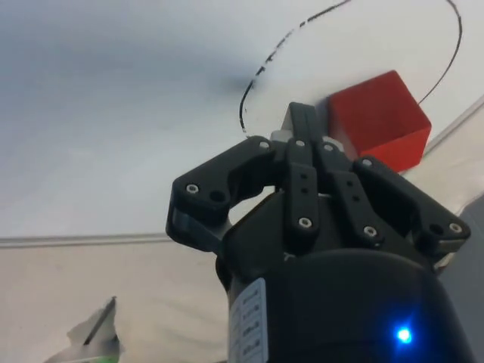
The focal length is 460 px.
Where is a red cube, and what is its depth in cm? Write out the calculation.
Position in the image: (378, 122)
Edge pixels: (352, 86), (408, 169)
Size in pixels = √((408 - 352)² + (169 - 86)²) = 100 px
Actual size ≈ 6.9 cm
Distance from the camera = focal length × actual size / size in pixels = 460 × 6.9 / 100 = 31.7 cm
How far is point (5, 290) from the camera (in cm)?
43.7
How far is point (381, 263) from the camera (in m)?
0.12
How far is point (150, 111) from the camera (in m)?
0.28
